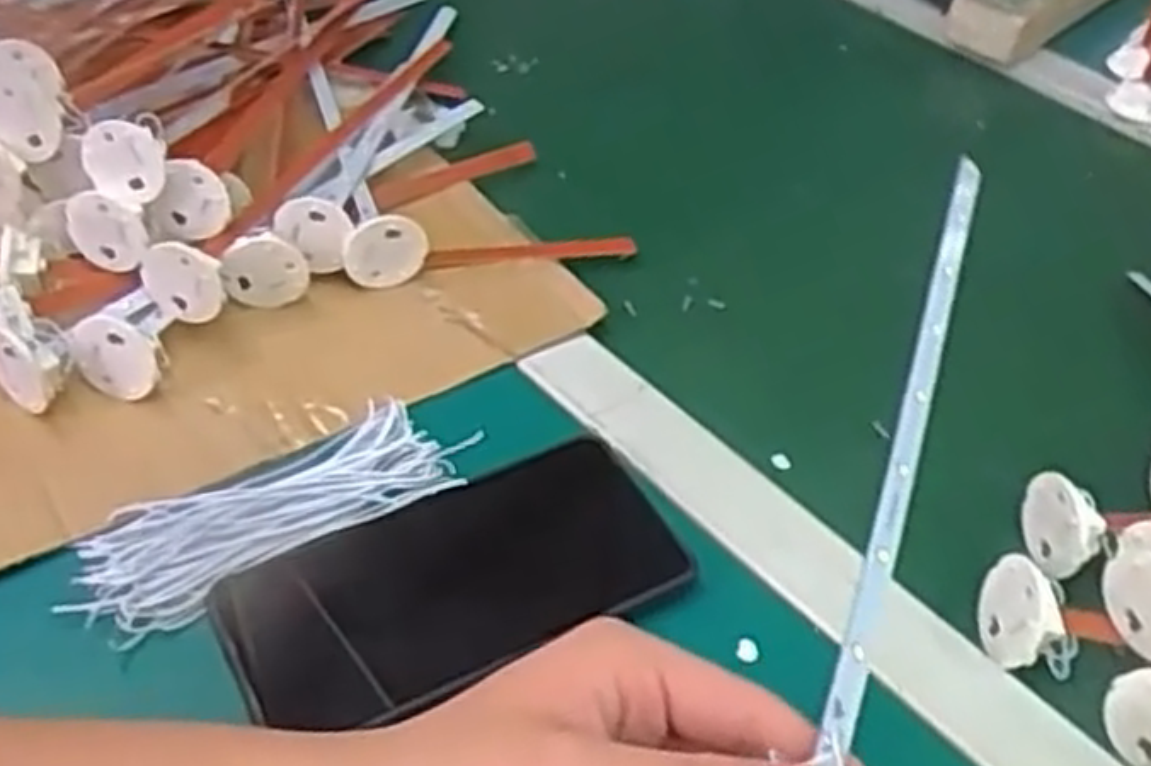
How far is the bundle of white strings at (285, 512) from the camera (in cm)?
46.5
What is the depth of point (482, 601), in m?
0.44
